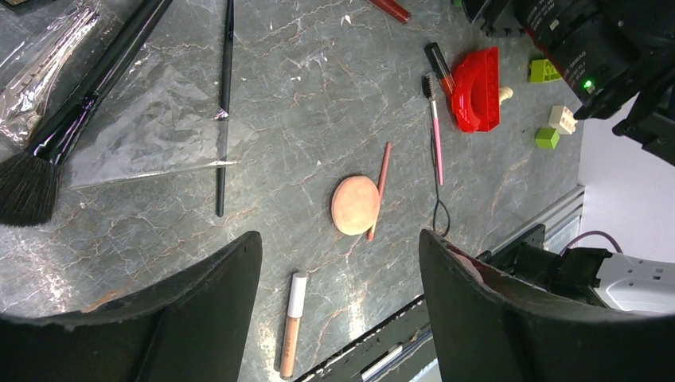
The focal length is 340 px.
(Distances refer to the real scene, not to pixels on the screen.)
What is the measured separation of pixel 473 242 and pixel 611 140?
0.43 meters

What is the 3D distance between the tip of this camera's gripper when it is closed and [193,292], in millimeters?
76

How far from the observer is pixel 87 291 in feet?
0.72

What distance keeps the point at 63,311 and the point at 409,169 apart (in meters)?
0.32

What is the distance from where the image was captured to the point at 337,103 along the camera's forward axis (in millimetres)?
310

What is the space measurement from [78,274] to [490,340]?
0.25m

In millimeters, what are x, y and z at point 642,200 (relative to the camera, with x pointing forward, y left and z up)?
(685, -603, -17)

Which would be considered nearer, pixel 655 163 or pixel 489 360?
pixel 489 360

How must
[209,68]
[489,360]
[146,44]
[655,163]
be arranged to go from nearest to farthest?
[489,360], [146,44], [209,68], [655,163]

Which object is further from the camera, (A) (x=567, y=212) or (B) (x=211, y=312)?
(A) (x=567, y=212)

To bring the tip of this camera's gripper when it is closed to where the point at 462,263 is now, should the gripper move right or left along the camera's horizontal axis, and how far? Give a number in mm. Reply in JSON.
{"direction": "right", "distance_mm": 37}

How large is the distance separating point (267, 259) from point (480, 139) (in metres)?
0.33

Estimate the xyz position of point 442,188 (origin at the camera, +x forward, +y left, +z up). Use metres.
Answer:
(0.434, -0.126, 0.005)

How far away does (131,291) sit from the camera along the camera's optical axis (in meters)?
0.24

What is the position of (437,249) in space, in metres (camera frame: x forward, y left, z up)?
(0.117, -0.032, -0.019)

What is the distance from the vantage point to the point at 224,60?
0.24 meters

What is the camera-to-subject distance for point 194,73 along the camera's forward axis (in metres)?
0.23

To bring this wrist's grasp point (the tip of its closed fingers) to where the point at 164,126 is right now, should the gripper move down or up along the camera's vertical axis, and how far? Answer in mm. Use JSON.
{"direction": "up", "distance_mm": 62}

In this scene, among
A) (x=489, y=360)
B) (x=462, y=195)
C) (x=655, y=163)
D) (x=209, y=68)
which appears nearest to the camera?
(x=489, y=360)

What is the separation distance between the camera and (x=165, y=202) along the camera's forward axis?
23.9cm

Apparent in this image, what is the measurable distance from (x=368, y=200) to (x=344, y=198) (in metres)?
0.03

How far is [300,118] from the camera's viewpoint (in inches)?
11.44

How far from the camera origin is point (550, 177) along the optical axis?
2.089ft

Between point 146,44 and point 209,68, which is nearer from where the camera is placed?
point 146,44

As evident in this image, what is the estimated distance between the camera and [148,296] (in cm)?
7.8

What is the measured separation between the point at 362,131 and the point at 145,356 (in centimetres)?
29.3

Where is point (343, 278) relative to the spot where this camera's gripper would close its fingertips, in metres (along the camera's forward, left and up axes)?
(0.211, -0.002, -0.072)
